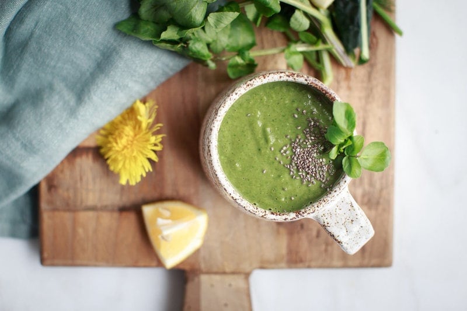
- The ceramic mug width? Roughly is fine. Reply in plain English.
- Edge to edge, the ceramic mug spans 4 inches.
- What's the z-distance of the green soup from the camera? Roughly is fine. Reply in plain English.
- The green soup appears at a camera distance of 16 inches.
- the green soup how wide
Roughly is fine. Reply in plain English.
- The width across the green soup works out to 3 inches.
